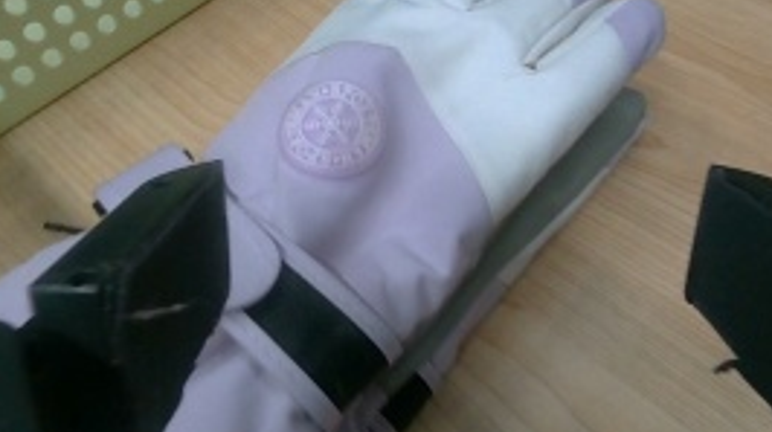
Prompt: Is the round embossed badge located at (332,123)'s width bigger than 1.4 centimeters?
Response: yep

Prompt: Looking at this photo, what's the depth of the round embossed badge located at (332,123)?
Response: about 172 millimeters

